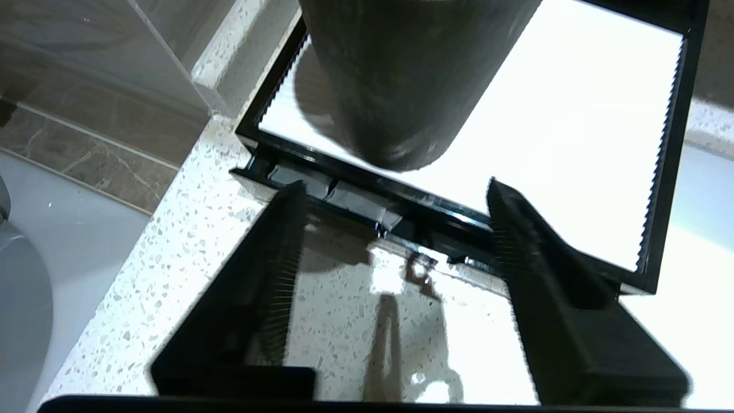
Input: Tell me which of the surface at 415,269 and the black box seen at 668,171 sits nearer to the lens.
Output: the black box seen at 668,171
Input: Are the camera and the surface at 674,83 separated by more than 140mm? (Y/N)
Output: Y
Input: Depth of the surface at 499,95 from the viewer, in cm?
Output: 20.4cm
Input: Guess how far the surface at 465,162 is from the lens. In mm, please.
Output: 186mm
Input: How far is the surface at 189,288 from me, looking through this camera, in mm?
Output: 235mm
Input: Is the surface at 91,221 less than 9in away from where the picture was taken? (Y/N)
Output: N
